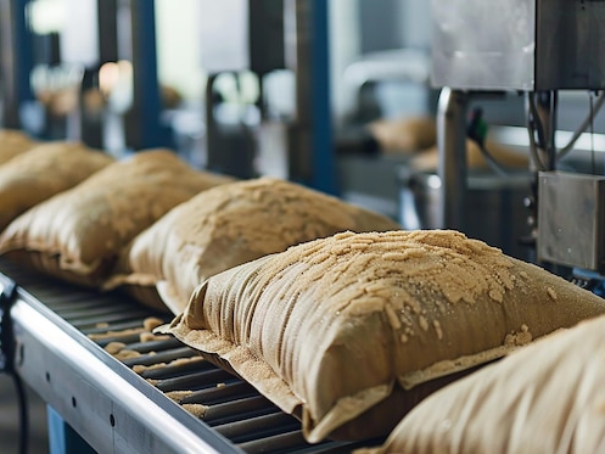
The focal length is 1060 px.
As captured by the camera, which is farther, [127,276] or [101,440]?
[127,276]

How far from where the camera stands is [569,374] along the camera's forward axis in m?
0.85

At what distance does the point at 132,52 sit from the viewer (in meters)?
3.51

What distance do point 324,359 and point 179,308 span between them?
0.62m

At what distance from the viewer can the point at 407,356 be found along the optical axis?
109 cm

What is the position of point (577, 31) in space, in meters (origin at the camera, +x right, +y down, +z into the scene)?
(0.43, -0.31, 1.68)

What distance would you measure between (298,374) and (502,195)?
197 cm

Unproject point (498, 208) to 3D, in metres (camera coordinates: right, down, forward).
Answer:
(0.55, -0.05, 3.00)

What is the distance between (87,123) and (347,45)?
3823mm

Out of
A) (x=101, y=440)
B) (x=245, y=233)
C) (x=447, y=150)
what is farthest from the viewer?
(x=447, y=150)

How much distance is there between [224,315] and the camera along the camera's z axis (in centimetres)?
134

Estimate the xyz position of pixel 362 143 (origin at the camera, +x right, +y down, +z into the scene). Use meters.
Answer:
(0.23, -0.32, 4.08)

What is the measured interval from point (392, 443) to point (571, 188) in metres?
0.77

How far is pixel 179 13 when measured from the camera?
8968 millimetres

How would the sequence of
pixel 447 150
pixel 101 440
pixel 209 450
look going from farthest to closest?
1. pixel 447 150
2. pixel 101 440
3. pixel 209 450

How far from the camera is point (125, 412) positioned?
4.14ft

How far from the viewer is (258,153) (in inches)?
113

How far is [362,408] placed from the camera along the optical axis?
1048 millimetres

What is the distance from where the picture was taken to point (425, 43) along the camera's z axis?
21.3 ft

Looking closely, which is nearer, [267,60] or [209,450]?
[209,450]

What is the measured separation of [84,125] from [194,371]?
260 cm

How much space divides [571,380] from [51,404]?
3.25 feet
